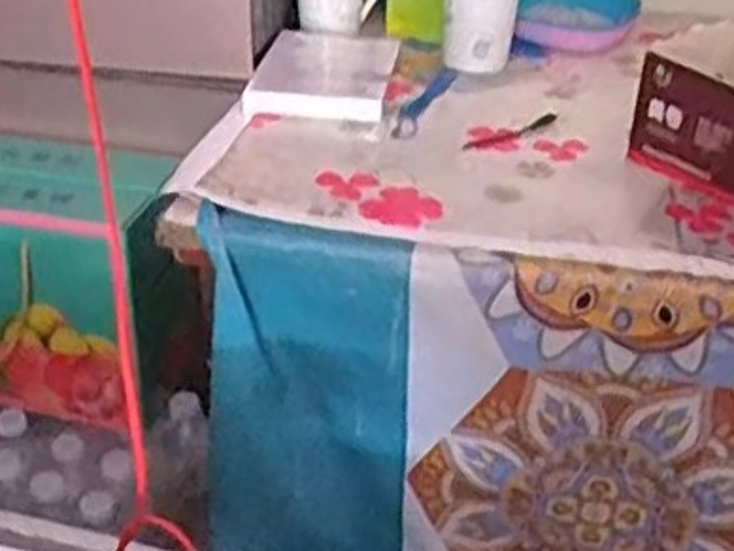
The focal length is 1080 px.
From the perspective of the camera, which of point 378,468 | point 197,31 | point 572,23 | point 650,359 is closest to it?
point 650,359

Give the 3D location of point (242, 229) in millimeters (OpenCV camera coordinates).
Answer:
(-94, -35, 812)

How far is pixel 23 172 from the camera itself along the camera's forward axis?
40.23 inches

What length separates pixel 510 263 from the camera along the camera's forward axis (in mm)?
775

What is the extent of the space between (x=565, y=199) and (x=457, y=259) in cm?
13.1

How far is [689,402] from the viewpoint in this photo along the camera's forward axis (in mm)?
807

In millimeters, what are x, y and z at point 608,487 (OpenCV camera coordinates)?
(192, 169, 860)

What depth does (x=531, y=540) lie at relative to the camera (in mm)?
898

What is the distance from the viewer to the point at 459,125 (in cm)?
96.8

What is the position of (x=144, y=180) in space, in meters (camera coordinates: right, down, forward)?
(-0.213, -0.091, 1.032)

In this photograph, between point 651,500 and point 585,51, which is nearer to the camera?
point 651,500

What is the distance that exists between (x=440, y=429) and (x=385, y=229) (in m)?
0.17

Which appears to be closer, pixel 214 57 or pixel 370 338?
pixel 370 338

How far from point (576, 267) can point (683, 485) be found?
0.21 meters

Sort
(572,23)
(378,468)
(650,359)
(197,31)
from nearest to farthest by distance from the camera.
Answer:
(650,359), (378,468), (197,31), (572,23)

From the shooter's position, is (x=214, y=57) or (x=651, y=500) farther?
(x=214, y=57)

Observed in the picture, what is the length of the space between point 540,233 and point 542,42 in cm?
36.1

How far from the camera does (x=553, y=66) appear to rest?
1.08 meters

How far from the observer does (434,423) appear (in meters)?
0.86

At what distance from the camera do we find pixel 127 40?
3.427 ft

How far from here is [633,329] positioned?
30.70 inches

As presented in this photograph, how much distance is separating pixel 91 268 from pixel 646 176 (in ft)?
1.60

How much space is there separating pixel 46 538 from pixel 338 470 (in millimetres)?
273
